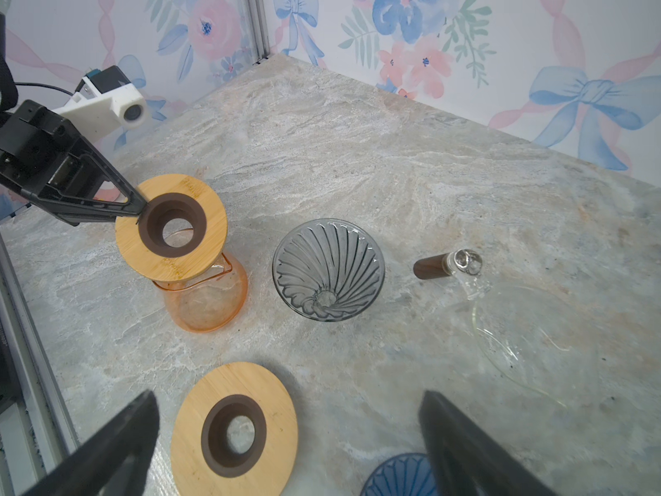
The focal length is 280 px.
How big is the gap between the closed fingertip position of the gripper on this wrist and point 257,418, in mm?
198

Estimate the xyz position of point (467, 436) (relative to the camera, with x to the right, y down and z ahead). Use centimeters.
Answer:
(3.2, 4.2, 7.2)

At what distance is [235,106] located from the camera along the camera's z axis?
1.916ft

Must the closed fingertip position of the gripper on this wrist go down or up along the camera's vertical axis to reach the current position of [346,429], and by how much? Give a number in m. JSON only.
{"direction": "down", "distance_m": 0.115}

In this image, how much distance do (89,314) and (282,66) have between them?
641 mm

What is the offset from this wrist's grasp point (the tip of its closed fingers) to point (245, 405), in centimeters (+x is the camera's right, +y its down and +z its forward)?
(-6.8, 9.3, 16.7)

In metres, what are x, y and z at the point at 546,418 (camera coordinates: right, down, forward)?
(0.196, 0.147, 0.290)

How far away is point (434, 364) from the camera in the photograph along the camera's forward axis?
0.312 m

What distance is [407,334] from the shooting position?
328mm

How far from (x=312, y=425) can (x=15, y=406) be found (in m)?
0.341

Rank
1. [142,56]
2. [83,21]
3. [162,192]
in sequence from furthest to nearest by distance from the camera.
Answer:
[142,56] → [83,21] → [162,192]

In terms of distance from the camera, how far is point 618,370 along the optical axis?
0.315 meters

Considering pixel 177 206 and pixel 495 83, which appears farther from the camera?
pixel 495 83

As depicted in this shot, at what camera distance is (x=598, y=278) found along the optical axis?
36.9 centimetres

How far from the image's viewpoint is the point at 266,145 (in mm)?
509

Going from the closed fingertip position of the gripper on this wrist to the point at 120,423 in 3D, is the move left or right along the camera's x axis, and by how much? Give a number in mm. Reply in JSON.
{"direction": "left", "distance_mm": 47}

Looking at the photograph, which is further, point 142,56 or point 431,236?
point 142,56

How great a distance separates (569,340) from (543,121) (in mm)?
330

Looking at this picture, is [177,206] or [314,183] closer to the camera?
[177,206]

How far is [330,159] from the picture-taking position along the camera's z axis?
48.5cm

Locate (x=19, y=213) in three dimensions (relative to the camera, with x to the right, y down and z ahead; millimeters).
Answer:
(-561, -58, 423)

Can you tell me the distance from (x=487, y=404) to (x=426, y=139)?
38.3cm

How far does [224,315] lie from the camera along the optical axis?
0.332m

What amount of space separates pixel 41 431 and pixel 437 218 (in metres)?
0.535

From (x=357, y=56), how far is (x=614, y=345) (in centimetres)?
59.5

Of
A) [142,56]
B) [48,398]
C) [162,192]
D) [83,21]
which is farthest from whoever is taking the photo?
[142,56]

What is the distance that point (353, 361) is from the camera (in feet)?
1.016
